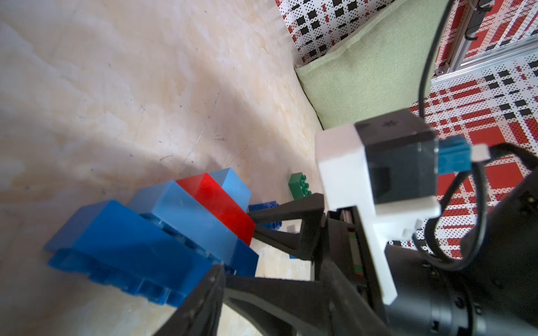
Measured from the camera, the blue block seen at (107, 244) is 0.073 m away.
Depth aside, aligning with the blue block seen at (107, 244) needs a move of 0.064 m left and 0.030 m up.
